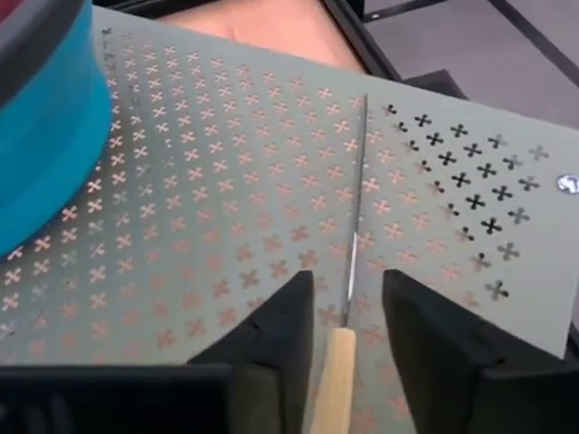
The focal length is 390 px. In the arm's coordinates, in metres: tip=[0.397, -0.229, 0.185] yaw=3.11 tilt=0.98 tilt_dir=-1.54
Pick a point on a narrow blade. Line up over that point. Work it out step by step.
Narrow blade: pixel (355, 217)
Where the gripper would land: (348, 324)
Offset right in the picture ≈ 0.006 m
Offset up in the picture ≈ 0.042 m
Picture right, in the arm's axes = (cos(yaw), sin(yaw)) = (cos(3.11), sin(3.11)) = (-1.000, 0.032)
Picture up, in the arm's axes = (-sin(yaw), cos(yaw)) = (-0.032, -1.000)
Move = offset right × picture right + offset up × picture up = 0.006 × (-1.000, 0.032) + 0.042 × (-0.032, -1.000) = (-0.007, -0.042) m
Target = tip + move = (0.397, -0.229) + (-0.007, -0.042) = (0.390, -0.271) m
Distance to move = √((-0.007)² + (-0.042)²) = 0.043 m
Lined up before the move (within 0.02 m)? 0.043 ≥ 0.02, so no
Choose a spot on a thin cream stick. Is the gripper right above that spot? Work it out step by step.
Thin cream stick: pixel (339, 361)
Where the gripper would land: (348, 324)
Offset right in the picture ≈ -0.004 m
Offset up in the picture ≈ -0.012 m
Picture right, in the arm's axes = (cos(yaw), sin(yaw)) = (cos(3.11), sin(3.11)) = (-1.000, 0.032)
Picture up, in the arm's axes = (-sin(yaw), cos(yaw)) = (-0.032, -1.000)
Move = offset right × picture right + offset up × picture up = -0.004 × (-1.000, 0.032) + (-0.012) × (-0.032, -1.000) = (0.004, 0.012) m
Target = tip + move = (0.397, -0.229) + (0.004, 0.012) = (0.401, -0.217) m
Distance to move = √(0.004² + 0.012²) = 0.013 m
Lined up (within 0.02 m)? 0.013 < 0.02, so yes
